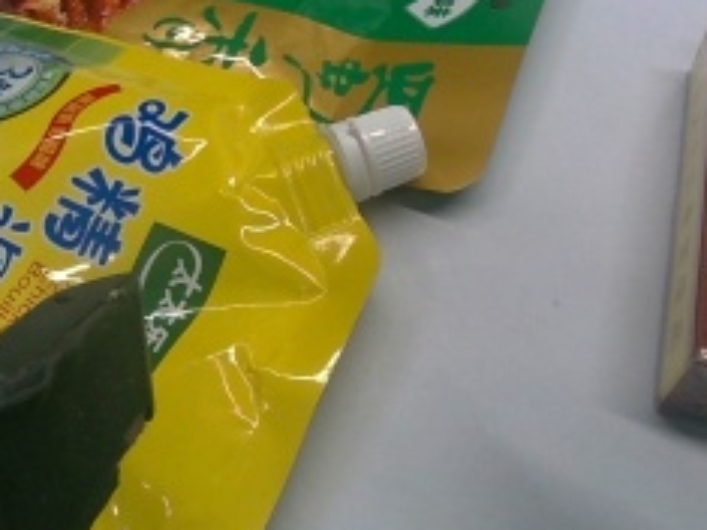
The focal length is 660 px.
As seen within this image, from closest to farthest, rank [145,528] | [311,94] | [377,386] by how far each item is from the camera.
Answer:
[145,528]
[377,386]
[311,94]

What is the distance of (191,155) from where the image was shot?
164 mm

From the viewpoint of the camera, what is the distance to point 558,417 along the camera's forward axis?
0.144 meters

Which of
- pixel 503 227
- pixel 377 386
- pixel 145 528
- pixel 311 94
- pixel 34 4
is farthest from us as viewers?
pixel 34 4

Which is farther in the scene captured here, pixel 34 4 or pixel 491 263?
pixel 34 4

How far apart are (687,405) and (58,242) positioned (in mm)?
146

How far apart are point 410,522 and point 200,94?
0.120 metres

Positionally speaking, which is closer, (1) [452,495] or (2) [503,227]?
(1) [452,495]

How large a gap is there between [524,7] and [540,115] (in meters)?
0.040

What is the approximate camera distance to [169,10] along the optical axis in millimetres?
224

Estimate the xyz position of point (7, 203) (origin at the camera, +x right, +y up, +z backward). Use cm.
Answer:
(-8.2, 1.5, -16.0)

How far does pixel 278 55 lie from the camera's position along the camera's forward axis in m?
0.209

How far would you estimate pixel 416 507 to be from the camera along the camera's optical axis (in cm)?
13.6

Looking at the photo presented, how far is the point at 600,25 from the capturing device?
0.219 meters

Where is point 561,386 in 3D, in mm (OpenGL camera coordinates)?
(48, -28, -148)

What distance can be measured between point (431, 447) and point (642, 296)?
66 mm

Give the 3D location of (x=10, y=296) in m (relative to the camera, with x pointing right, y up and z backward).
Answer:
(-0.077, -0.007, -0.152)

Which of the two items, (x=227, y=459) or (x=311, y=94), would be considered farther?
(x=311, y=94)

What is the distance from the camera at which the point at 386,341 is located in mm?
157

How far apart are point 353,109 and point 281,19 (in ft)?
0.153

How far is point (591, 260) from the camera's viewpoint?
0.167 m

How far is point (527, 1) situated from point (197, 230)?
134mm

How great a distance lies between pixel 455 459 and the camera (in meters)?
0.141
